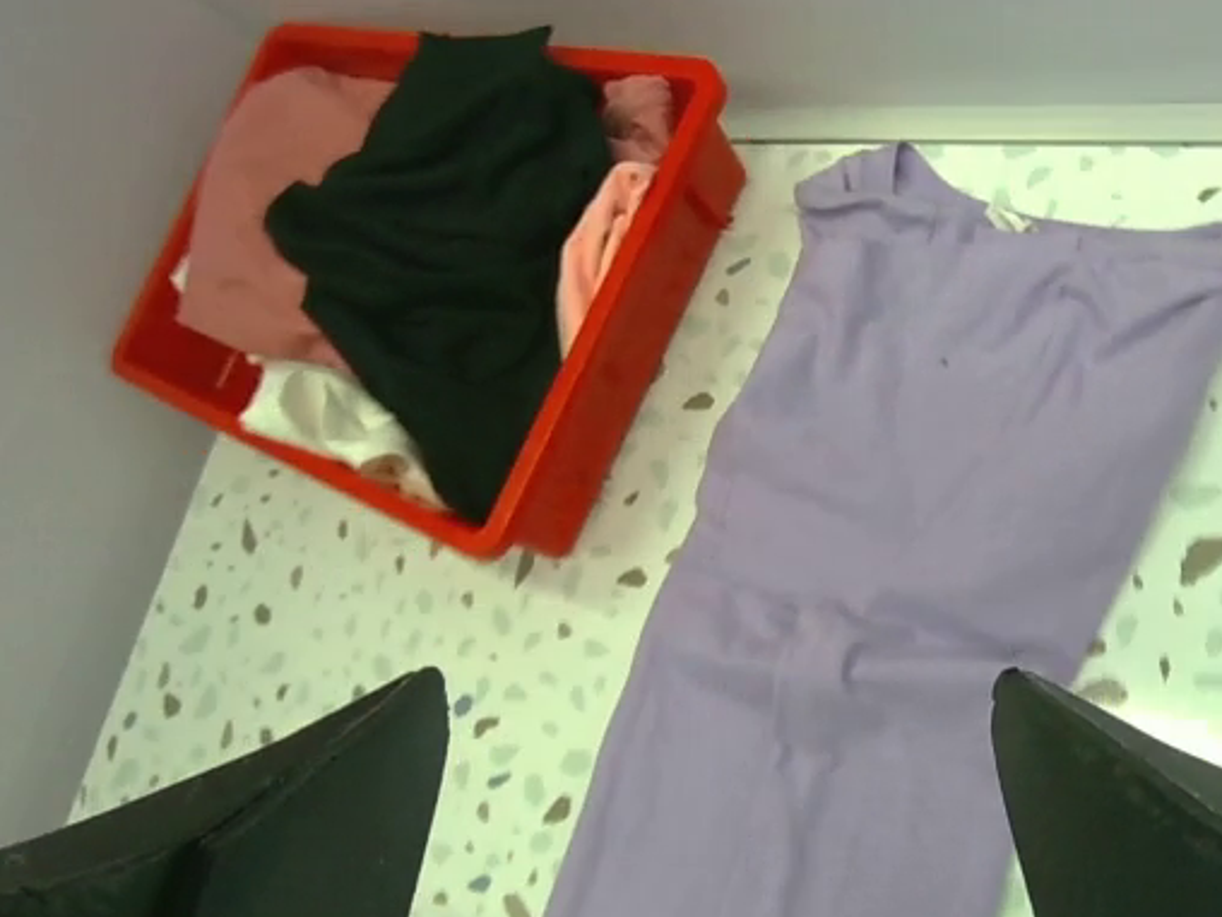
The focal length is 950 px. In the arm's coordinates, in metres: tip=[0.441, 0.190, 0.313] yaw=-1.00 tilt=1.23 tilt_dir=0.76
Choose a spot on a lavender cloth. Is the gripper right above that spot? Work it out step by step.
Lavender cloth: at (951, 444)
Where the gripper would land: (1040, 810)
Error right in the picture ≈ -0.026 m
Error up in the picture ≈ 0.175 m
Picture right, in the arm's axes = (cos(yaw), sin(yaw)) = (cos(-1.00), sin(-1.00)) = (0.540, -0.841)
Picture up, in the arm's axes = (-sin(yaw), cos(yaw)) = (0.841, 0.540)
Move = error right × picture right + error up × picture up = -0.026 × (0.540, -0.841) + 0.175 × (0.841, 0.540) = (0.133, 0.116) m
Goal = tip + move = (0.441, 0.190) + (0.133, 0.116) = (0.574, 0.306) m
Distance to move = √(0.133² + 0.116²) = 0.176 m
Lined up (within 0.02 m)? 0.176 ≥ 0.02, so no
